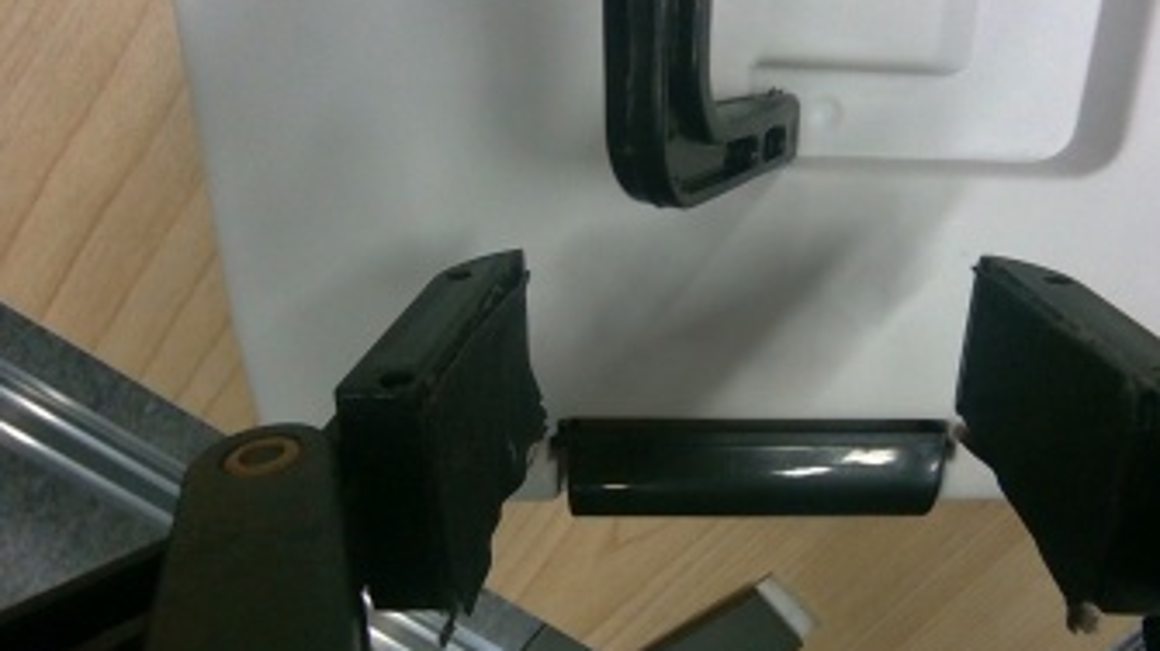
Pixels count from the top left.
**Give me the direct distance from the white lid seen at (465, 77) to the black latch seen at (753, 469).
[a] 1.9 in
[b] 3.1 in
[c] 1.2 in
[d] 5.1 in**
b

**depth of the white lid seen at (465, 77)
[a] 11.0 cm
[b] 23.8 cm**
a

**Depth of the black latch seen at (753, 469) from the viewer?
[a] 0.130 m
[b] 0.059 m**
a

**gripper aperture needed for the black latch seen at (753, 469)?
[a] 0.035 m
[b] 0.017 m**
b

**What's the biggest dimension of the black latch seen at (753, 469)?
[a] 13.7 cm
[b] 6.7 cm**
b

